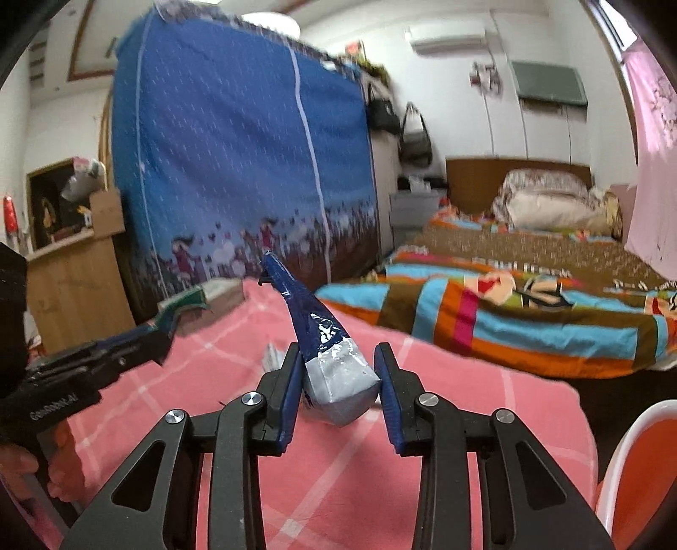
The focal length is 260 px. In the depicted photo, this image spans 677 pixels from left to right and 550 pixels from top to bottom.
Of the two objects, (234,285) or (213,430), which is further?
(234,285)

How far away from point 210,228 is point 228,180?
7.20 inches

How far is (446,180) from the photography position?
2.08m

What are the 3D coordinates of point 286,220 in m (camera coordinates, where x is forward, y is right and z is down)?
(1.049, -0.205, -0.259)

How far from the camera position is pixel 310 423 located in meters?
0.17

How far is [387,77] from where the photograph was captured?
2.01 m

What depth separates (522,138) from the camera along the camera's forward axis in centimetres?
159.2

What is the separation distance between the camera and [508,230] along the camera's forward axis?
1346mm

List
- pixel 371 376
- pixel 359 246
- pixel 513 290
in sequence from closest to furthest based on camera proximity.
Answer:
pixel 371 376, pixel 513 290, pixel 359 246

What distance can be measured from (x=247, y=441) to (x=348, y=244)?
142.9 centimetres

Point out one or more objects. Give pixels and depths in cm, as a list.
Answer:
- blue wrapper (326, 342): 11.7 cm

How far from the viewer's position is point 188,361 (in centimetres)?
25.5

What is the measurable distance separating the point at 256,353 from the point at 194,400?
0.278 feet

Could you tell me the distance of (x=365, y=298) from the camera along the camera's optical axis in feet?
1.82

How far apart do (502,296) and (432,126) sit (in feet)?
7.37

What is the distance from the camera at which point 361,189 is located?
1551mm

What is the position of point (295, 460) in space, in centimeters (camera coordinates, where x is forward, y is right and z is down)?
(13.8, -2.6, 11.5)

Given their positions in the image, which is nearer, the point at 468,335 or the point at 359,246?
the point at 468,335
